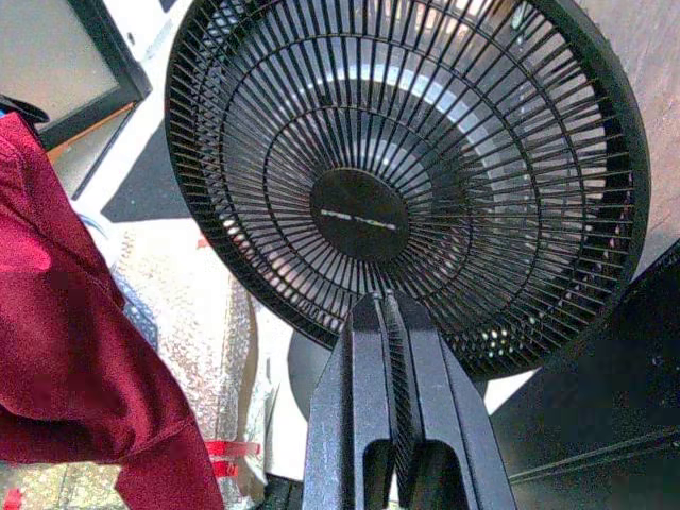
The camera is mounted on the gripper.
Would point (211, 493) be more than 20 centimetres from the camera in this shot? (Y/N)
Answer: Y
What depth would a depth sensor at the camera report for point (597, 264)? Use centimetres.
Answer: 24.3 centimetres
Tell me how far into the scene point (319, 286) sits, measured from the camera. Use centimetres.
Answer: 38.8 centimetres
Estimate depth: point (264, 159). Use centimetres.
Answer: 32.9 centimetres
